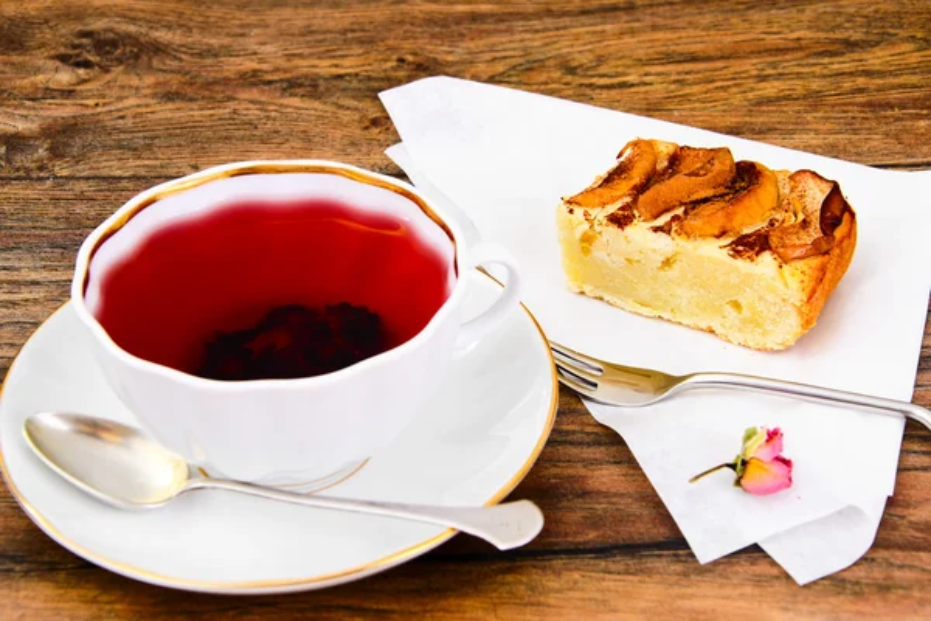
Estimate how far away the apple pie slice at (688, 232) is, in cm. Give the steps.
Edge pixels: (564, 198), (841, 281)
True size parallel to the image plane ≈ 9.1 cm
Apparent size = √((841 - 564)² + (281 - 198)²) = 289 px
Focal length ≈ 2320 px
Distance = focal length × true size / apparent size = 2320 × 9.1 / 289 = 73.1 cm
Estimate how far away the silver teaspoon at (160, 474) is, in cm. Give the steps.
Edge pixels: (22, 434), (539, 536)
True size parallel to the image plane ≈ 13.9 cm
Apparent size = √((539 - 22)² + (536 - 434)²) = 527 px
Distance = focal length × true size / apparent size = 2320 × 13.9 / 527 = 61.2 cm
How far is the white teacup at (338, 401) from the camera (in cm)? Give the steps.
Edge pixels: (70, 298), (516, 298)
True size parallel to the image plane ≈ 11.7 cm
Apparent size = 516 - 70 = 446 px
Distance = focal length × true size / apparent size = 2320 × 11.7 / 446 = 60.9 cm
